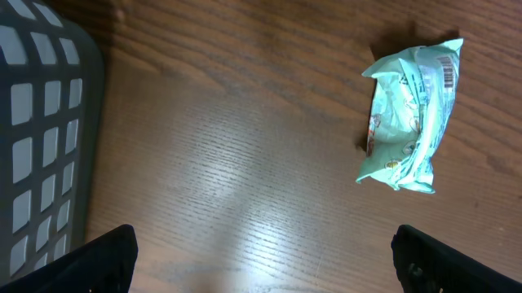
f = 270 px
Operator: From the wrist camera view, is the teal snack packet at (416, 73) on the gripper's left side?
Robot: no
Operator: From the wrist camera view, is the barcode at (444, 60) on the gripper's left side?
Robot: no
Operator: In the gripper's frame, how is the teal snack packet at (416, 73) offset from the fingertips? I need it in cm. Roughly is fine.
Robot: right 11 centimeters; up 4 centimeters; forward 12 centimeters
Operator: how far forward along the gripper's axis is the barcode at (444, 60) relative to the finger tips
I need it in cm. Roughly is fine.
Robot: 13 centimeters
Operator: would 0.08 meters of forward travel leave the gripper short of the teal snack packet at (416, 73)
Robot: yes
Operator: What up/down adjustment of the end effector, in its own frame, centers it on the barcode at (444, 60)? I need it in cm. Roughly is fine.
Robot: up 4 centimeters
